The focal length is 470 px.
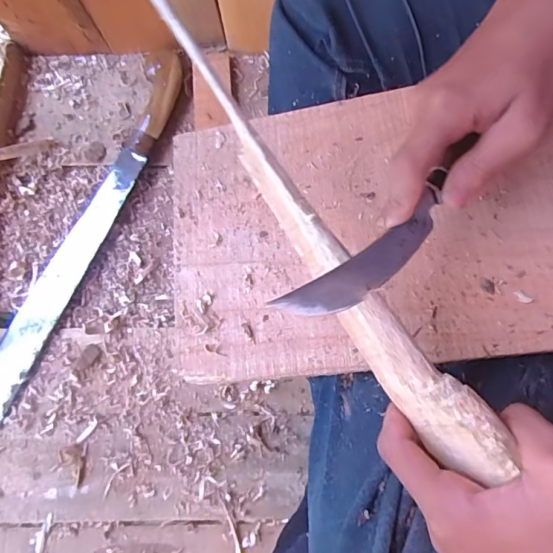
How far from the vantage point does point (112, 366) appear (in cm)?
51.5

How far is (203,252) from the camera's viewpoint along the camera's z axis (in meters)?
0.361

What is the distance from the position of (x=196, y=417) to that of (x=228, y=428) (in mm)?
34

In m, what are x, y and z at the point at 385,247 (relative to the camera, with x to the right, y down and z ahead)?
(0.058, -0.016, 0.245)

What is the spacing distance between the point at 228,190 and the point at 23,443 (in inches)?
13.35

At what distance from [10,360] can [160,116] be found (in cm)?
29.9

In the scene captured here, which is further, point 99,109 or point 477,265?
point 99,109

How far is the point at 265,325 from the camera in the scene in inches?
13.30

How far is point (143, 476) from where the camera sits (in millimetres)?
497

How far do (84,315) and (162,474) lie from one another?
0.583 feet

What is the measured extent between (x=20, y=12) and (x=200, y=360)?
1.446 ft

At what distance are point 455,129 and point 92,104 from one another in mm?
483

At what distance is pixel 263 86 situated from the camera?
54.9 cm

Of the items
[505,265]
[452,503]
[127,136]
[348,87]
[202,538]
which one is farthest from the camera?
[127,136]

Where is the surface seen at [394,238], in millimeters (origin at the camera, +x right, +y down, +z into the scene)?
(63, -21, 246)

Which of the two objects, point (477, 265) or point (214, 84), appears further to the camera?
point (477, 265)

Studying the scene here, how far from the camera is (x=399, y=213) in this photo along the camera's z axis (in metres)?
0.240

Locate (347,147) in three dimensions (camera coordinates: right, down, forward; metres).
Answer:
(0.055, -0.100, 0.347)

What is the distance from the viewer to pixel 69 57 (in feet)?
1.879

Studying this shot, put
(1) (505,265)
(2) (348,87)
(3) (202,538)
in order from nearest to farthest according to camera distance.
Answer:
1. (1) (505,265)
2. (2) (348,87)
3. (3) (202,538)

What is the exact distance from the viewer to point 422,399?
246 mm

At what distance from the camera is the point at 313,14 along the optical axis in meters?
0.356

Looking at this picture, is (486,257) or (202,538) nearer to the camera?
(486,257)
